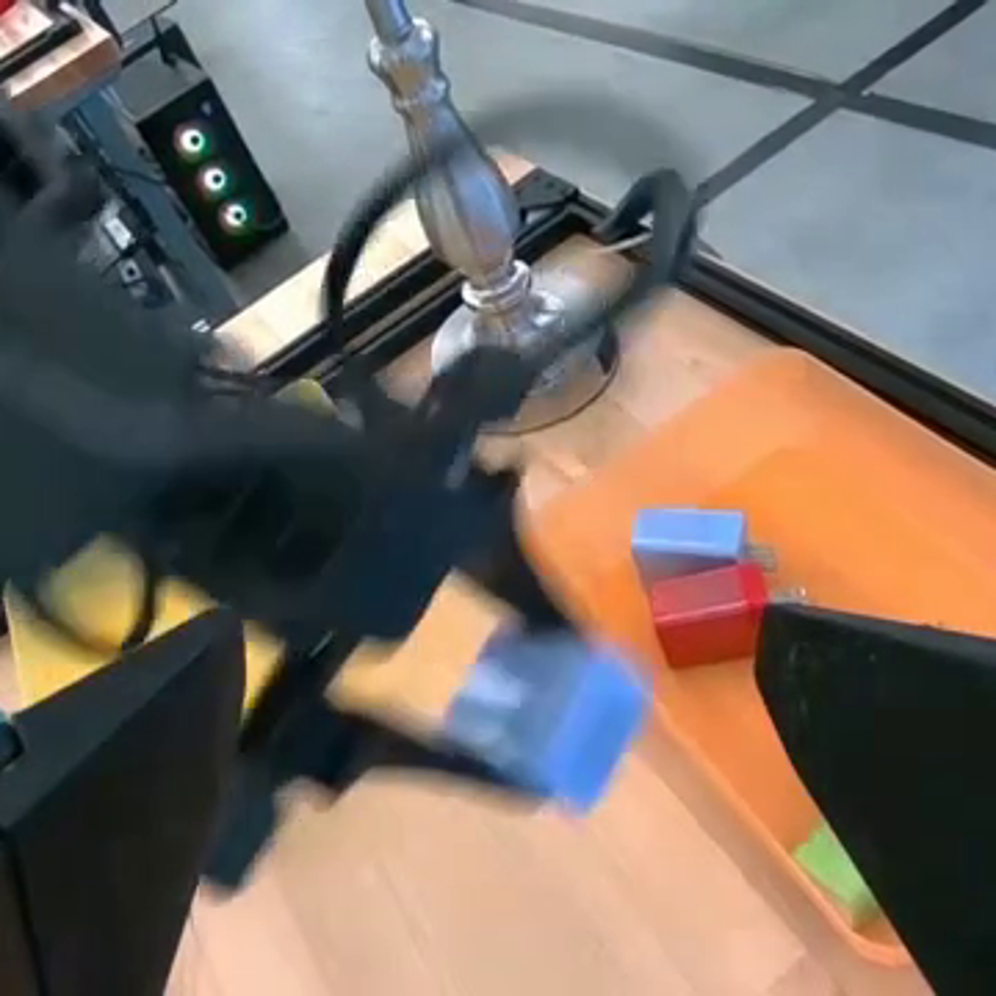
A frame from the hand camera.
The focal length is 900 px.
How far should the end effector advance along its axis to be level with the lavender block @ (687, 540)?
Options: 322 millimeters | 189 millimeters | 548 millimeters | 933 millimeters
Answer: 322 millimeters
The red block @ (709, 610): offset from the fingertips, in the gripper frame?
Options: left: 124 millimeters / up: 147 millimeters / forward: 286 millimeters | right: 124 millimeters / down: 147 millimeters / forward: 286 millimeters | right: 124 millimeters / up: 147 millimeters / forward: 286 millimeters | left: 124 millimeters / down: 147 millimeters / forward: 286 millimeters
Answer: right: 124 millimeters / down: 147 millimeters / forward: 286 millimeters
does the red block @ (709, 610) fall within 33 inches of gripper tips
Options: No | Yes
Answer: Yes
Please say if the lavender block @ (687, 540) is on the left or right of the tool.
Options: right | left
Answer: right
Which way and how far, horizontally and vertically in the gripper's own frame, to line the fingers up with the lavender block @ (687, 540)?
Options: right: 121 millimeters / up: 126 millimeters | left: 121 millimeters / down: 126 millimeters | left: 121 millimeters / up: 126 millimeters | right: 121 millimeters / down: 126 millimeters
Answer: right: 121 millimeters / down: 126 millimeters
